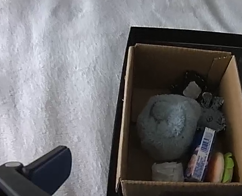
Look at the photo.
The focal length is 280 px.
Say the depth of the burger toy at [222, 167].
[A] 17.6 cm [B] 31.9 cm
[B] 31.9 cm
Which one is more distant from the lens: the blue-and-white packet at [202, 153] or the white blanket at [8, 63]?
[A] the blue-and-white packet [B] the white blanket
[B] the white blanket
